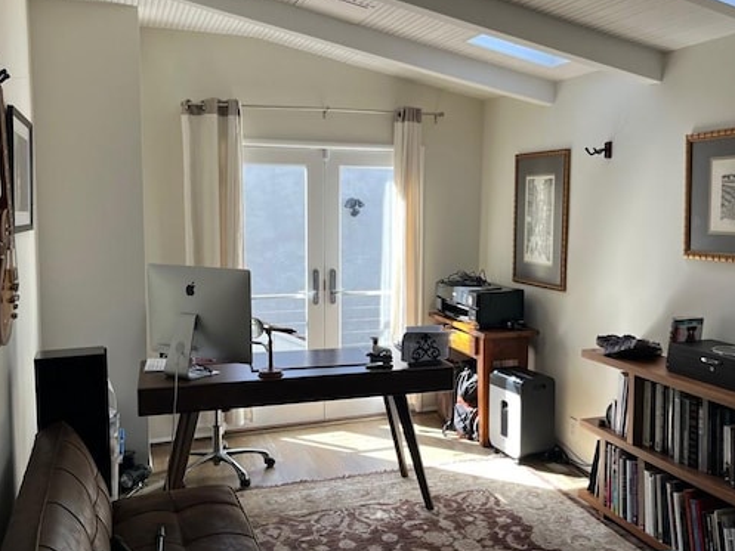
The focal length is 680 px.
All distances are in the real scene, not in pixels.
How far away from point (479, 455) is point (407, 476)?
22.5 inches

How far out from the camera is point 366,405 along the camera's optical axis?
197 inches

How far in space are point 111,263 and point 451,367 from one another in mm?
1913

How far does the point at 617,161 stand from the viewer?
3623 mm

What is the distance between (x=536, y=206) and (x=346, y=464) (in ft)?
6.64

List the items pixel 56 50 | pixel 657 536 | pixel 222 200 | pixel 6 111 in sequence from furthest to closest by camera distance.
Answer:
pixel 222 200, pixel 56 50, pixel 657 536, pixel 6 111

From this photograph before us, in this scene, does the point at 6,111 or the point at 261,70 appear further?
the point at 261,70

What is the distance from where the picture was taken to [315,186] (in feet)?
15.4

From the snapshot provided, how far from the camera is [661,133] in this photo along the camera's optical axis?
10.8ft

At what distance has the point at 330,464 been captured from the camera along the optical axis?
4.11m

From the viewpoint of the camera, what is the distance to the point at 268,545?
3098mm

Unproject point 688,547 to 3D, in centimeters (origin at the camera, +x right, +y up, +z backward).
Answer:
(136, -115, -283)

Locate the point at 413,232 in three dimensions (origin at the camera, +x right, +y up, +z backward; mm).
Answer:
(327, 305, -4791)

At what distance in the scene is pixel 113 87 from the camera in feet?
12.0

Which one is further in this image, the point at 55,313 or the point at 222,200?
the point at 222,200

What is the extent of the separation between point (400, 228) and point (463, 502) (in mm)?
2003

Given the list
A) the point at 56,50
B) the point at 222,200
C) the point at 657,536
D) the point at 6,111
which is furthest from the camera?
the point at 222,200

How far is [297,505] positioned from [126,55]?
2555 millimetres

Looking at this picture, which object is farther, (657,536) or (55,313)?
(55,313)

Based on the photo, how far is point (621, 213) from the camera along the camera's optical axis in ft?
11.8

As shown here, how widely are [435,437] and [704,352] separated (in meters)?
2.17

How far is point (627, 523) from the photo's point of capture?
3173 mm

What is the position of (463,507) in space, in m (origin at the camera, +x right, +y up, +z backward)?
(0.49, -1.18, -3.46)
